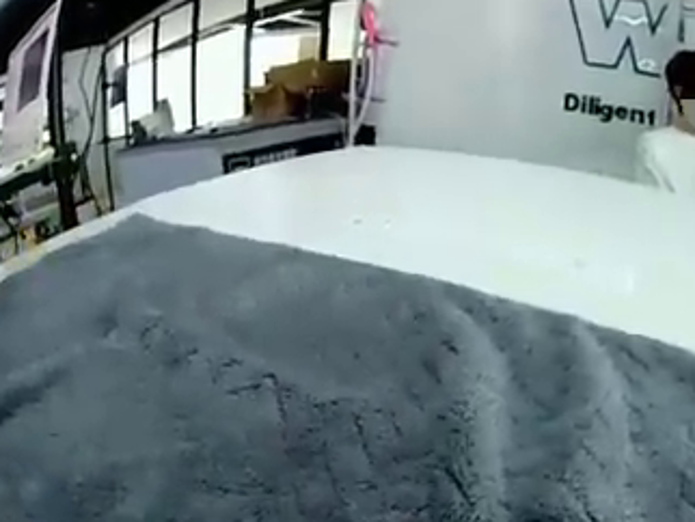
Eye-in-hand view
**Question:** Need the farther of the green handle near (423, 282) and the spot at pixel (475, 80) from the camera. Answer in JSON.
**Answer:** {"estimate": null}

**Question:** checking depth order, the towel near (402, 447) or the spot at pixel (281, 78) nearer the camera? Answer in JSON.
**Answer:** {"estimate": "towel near (402, 447)"}

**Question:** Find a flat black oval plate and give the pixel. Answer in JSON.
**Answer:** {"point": null}

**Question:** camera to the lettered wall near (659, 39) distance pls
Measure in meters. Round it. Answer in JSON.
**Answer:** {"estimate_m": 1.8}

